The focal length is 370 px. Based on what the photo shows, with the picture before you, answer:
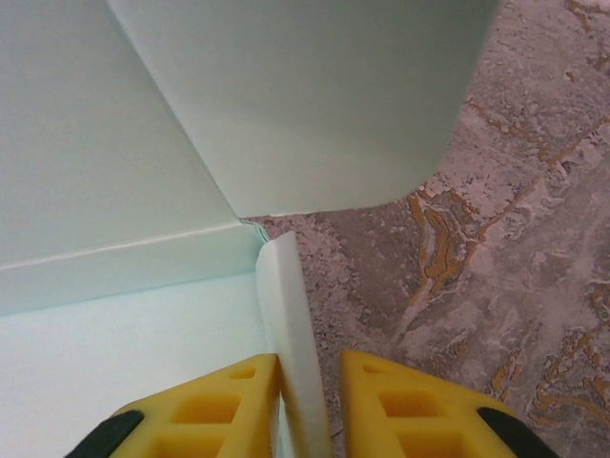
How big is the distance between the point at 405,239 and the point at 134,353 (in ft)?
0.298

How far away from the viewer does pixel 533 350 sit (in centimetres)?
10.9

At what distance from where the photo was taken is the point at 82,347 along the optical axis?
113mm

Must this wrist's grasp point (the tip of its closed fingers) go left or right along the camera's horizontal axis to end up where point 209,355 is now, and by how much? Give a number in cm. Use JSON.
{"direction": "left", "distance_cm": 3.0}

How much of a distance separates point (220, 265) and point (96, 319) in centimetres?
4.2

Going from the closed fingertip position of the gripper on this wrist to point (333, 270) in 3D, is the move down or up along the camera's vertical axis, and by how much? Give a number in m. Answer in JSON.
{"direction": "up", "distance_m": 0.022}

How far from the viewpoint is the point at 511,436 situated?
56mm

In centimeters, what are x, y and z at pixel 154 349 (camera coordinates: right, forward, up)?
(-4.6, 11.2, -3.6)

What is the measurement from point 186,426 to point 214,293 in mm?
56

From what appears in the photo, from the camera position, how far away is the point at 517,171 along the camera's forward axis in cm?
12.2

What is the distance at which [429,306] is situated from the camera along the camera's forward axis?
0.375 feet

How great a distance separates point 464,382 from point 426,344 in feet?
0.048

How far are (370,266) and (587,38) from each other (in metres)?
0.112

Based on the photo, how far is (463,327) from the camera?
0.112m

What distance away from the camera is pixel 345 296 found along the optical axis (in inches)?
4.63

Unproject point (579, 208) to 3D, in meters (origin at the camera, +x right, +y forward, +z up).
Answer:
(0.087, 0.117, 0.007)

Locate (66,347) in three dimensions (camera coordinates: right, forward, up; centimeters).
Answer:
(-7.4, 11.3, -3.6)

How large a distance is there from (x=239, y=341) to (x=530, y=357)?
0.282 ft

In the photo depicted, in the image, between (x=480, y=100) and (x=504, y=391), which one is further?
(x=480, y=100)

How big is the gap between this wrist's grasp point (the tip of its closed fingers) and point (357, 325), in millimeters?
27

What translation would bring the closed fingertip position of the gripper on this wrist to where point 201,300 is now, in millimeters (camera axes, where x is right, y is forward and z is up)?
(-33, 21, 14)

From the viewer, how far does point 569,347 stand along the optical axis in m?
0.108

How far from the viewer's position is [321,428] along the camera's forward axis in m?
0.074
